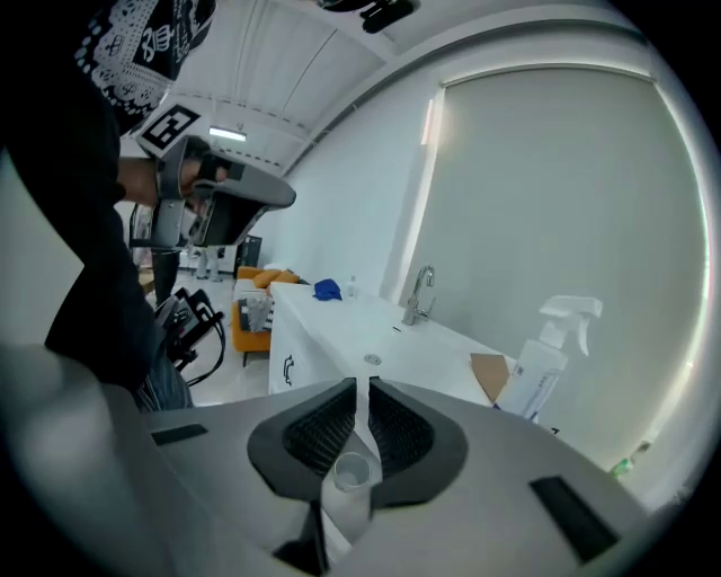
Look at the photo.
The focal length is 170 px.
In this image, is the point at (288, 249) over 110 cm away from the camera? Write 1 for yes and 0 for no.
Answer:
1
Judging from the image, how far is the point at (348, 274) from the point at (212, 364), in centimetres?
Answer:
About 128.7 cm
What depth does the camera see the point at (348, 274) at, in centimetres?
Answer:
About 115.6 cm
